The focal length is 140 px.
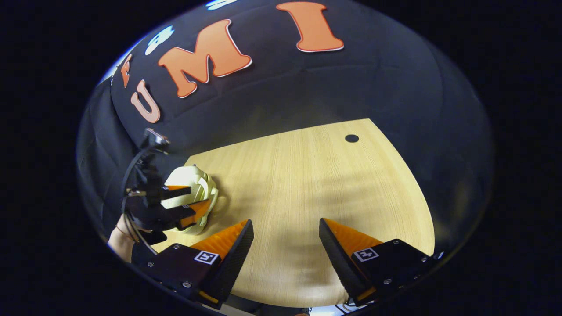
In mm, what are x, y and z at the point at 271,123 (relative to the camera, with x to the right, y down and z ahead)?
(-46, -198, 622)

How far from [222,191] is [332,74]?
0.65 metres

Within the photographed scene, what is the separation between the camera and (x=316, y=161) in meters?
0.48

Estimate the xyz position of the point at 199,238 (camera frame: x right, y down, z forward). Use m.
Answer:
(-0.291, 0.307, 0.367)

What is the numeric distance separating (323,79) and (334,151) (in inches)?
12.27

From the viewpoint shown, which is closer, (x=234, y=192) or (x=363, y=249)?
(x=363, y=249)

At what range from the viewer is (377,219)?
0.26 m

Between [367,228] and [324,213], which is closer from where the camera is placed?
[367,228]

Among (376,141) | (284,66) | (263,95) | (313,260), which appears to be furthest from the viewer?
(263,95)

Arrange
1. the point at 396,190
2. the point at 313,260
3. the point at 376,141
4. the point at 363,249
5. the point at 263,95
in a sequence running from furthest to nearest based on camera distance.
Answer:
the point at 263,95 > the point at 376,141 > the point at 396,190 > the point at 313,260 > the point at 363,249

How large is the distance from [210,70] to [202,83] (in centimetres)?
7.4

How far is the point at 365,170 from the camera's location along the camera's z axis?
1.259 ft

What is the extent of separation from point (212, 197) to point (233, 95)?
1.460 feet

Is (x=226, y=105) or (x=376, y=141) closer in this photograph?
(x=376, y=141)

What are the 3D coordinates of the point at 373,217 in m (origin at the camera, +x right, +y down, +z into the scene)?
(0.227, 0.157, 0.270)

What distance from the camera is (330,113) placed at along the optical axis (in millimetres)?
560

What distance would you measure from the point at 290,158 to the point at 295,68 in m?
0.38

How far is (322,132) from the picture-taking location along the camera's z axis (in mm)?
587

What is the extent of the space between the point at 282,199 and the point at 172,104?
2.276 ft

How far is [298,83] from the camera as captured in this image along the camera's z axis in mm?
448

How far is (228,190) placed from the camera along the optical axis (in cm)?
50.2

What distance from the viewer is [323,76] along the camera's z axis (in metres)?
0.41

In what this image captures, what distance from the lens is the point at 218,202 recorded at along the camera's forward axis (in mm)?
472
